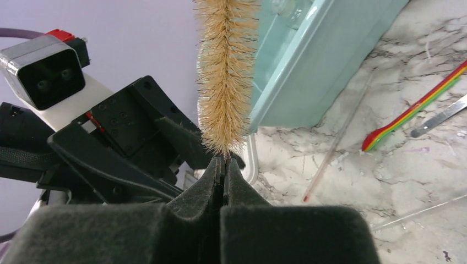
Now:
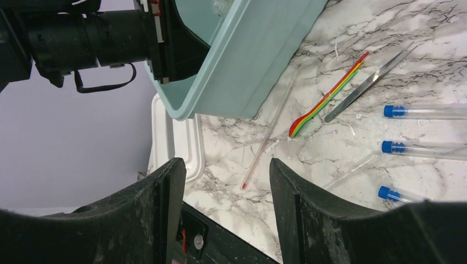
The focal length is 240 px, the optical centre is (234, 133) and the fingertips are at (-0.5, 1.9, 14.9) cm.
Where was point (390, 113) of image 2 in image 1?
out of view
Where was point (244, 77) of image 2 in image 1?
[312, 86]
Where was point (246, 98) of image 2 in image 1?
[312, 107]
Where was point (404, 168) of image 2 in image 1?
out of view
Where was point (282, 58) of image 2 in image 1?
[355, 61]
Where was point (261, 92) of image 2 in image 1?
[328, 98]
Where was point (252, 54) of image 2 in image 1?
[325, 61]
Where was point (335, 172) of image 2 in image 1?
[426, 197]
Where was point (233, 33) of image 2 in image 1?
[308, 44]
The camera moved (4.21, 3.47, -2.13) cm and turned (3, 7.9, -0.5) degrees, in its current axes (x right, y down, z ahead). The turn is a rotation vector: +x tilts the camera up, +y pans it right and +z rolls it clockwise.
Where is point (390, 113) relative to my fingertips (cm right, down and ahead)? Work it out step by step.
Match in image 1: out of view, so can't triangulate
Depth ≈ 24.9 cm
Right of the camera ≈ 16.4 cm
Down from the camera ≈ -2.1 cm
Offset = (right, down, depth) - fingertips = (16.4, -2.1, 24.9) - (-0.5, 1.9, 14.9) = (16.9, -4.0, 10.0) cm
Between the fingers? no
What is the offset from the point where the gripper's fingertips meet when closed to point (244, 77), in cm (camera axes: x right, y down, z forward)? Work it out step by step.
Match in image 1: (312, 86)
Lens distortion: small
Without the rotation = (312, 86) rotated by (-3, -7.9, 0.5) degrees = (277, 101)
Disparity in x = 277 - 244 = 33 px
Pixels from centre = 277 - 234 = 43 px
Depth = (focal length · move right - pixels from centre · move ahead) / disparity = (240 · 4.21 - 43 · (-2.13)) / 33 = (1010.4 - (-91.59)) / 33 = 1101.99 / 33 = 33.4 cm
Right of the camera = (x - centre x) · depth / focal length = (244 - 234) · 33.4 / 240 = 1.4 cm
Down from the camera = (y - centre y) · depth / focal length = (77 - 133) · 33.4 / 240 = -7.8 cm
Offset = (right, down, depth) - fingertips = (1.4, -7.8, 33.4) - (-0.5, 1.9, 14.9) = (1.9, -9.7, 18.5) cm
Between the fingers? no
